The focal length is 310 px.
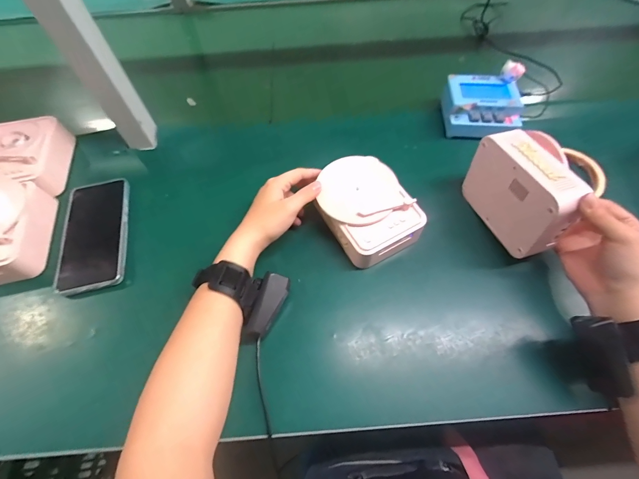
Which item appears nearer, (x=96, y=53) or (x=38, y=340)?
(x=96, y=53)

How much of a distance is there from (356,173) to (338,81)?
403 mm

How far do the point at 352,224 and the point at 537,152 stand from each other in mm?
212

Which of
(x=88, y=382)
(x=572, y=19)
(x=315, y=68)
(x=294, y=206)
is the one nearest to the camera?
(x=294, y=206)

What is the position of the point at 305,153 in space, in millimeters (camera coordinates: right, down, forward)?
(-37, -224, 818)

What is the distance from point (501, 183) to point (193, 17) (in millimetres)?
782

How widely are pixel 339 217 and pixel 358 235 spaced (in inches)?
1.18

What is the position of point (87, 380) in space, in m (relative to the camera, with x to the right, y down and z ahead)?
(-0.373, 0.227, 0.504)

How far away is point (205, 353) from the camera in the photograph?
31.1 cm

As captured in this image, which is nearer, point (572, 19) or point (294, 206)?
point (294, 206)

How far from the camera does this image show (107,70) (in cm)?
39.6

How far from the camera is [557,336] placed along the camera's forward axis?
367 millimetres

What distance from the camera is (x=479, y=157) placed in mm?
383

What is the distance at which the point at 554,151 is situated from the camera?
33.0 cm

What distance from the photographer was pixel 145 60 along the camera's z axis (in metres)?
0.776

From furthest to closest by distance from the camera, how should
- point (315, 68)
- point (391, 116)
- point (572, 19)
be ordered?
point (572, 19)
point (315, 68)
point (391, 116)

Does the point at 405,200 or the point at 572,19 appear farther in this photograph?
the point at 572,19

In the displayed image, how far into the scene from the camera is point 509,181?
0.349 m

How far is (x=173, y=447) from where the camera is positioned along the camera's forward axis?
24.7 cm

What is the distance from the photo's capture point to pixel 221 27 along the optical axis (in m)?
0.756

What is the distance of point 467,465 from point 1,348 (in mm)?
619

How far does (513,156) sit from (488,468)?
1.274 feet

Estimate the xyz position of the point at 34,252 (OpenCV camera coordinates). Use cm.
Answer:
(-35.8, 1.7, 39.6)
